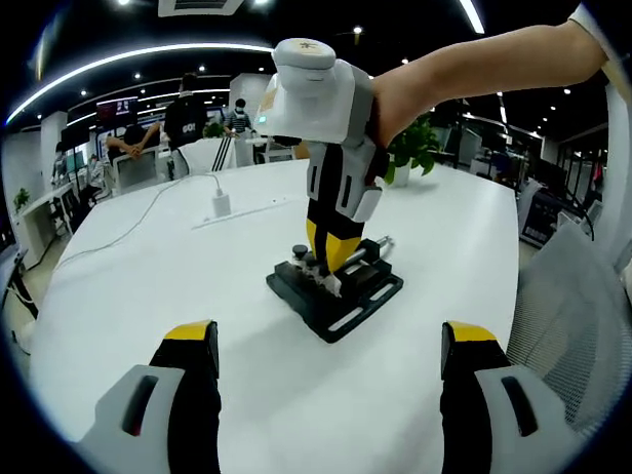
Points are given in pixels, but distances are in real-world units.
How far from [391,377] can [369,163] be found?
19.9 cm

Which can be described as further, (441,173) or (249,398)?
(441,173)

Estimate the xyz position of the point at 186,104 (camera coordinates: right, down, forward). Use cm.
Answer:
(-132.9, -132.3, 159.3)

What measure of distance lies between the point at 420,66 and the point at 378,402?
11.19 inches

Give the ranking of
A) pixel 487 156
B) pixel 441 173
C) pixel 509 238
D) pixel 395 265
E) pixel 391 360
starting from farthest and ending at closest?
pixel 487 156 > pixel 441 173 > pixel 509 238 > pixel 395 265 > pixel 391 360

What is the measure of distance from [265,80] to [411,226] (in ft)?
19.621

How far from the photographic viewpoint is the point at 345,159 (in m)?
0.164

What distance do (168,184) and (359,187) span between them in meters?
1.017

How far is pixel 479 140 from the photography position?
368.2 cm

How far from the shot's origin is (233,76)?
14.154 ft

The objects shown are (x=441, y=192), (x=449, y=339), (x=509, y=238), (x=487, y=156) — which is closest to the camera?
(x=449, y=339)

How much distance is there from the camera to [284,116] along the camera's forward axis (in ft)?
0.382

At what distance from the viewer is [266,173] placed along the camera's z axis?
0.938 metres

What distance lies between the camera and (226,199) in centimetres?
47.8

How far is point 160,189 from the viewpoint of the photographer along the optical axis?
761 millimetres

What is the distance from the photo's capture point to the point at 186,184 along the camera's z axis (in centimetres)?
81.8

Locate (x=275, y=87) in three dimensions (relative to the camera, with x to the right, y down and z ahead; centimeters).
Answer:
(-2.8, -9.8, 11.6)

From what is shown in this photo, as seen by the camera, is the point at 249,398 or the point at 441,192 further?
the point at 441,192

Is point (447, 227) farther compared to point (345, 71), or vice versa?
point (447, 227)

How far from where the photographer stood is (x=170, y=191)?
2.372 feet

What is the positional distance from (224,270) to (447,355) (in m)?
0.323

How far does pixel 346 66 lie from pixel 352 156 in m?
0.070

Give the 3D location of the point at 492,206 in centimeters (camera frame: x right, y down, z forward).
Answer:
(75.2, -12.7, 69.2)
